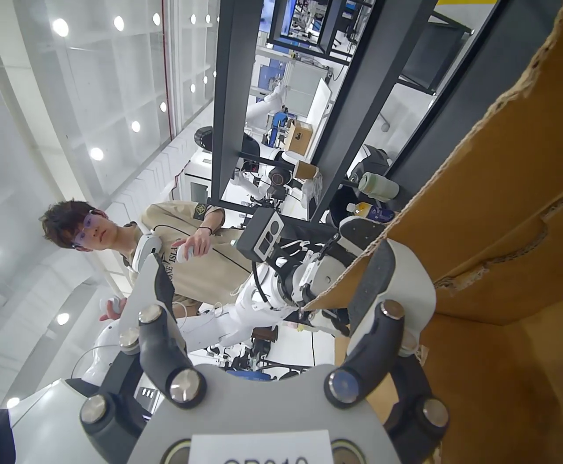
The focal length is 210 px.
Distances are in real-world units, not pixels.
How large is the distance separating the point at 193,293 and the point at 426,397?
77.2 centimetres

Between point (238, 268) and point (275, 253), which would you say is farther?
point (238, 268)

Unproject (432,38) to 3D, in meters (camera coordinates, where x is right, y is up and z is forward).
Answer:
(0.788, 0.964, 0.952)

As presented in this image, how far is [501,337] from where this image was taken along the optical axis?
21.7 centimetres

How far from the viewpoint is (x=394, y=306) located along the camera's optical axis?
0.07m

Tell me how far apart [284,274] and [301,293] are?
5.8 cm

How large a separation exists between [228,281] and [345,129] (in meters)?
0.59

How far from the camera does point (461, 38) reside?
0.78 meters

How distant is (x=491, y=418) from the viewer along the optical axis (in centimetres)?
16.4

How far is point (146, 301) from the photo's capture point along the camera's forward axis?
8.7 centimetres

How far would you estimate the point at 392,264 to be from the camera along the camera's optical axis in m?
0.08

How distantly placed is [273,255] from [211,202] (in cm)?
40.0

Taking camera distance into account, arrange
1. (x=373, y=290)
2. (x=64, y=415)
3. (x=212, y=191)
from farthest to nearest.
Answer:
(x=212, y=191) → (x=64, y=415) → (x=373, y=290)

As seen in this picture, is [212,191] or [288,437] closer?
[288,437]

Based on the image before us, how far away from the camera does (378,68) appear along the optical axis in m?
0.43

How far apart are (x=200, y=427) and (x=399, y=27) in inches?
23.63

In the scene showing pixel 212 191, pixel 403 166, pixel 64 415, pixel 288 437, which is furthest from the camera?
pixel 403 166

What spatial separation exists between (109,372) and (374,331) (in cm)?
9.0

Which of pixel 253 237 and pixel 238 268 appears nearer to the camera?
pixel 253 237

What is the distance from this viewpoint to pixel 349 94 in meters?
0.59

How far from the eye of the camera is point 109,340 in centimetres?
39.7

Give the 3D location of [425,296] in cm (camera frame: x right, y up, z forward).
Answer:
(5.4, -2.4, 7.5)

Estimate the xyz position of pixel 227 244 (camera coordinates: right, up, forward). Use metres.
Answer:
(-0.173, -0.057, 0.767)
